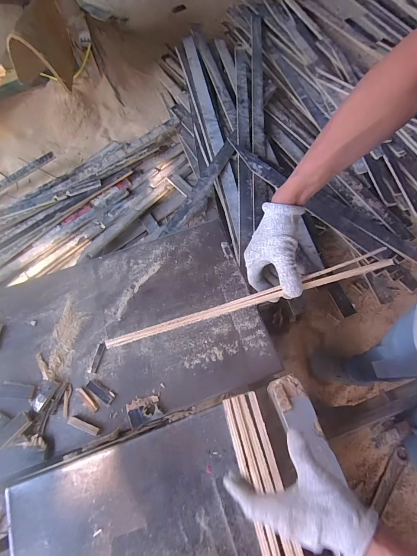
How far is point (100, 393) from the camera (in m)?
0.601
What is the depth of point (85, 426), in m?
0.566
